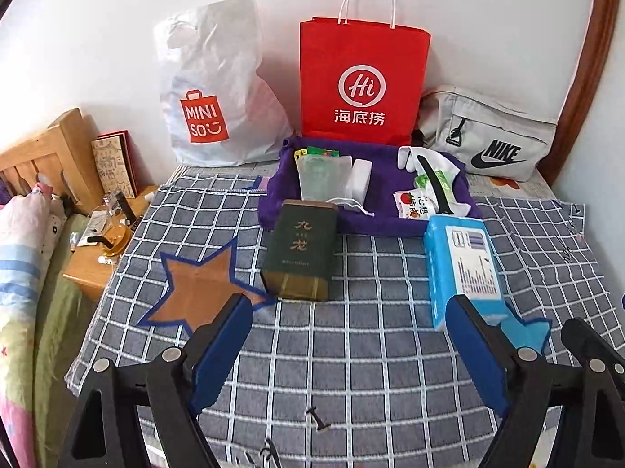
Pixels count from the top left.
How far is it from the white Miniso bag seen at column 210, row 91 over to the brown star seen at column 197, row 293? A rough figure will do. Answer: around 12 inches
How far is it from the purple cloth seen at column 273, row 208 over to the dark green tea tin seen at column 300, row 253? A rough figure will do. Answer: around 4 inches
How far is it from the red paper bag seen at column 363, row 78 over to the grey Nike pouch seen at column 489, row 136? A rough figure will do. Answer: around 11 inches
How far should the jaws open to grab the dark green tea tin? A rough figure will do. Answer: around 3 inches
